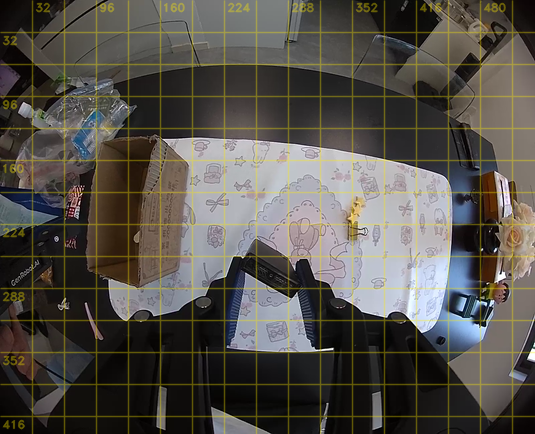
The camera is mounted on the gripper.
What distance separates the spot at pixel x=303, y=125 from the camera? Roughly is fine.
0.37 metres.
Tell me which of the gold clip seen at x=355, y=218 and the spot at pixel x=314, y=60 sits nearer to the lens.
The gold clip seen at x=355, y=218.
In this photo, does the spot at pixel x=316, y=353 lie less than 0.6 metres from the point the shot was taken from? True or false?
True.
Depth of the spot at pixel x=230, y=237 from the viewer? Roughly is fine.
0.35 metres.
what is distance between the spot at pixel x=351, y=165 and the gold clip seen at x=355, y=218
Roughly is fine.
0.11 metres.
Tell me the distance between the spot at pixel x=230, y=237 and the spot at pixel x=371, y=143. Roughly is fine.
0.34 metres.
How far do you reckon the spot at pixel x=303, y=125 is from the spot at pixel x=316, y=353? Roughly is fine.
0.45 metres.
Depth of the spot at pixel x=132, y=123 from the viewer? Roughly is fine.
0.37 metres.
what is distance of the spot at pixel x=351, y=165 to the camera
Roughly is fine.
0.37 metres.
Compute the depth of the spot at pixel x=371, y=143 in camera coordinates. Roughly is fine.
0.38 metres.
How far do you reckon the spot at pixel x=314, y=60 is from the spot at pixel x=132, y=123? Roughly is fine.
1.42 metres.
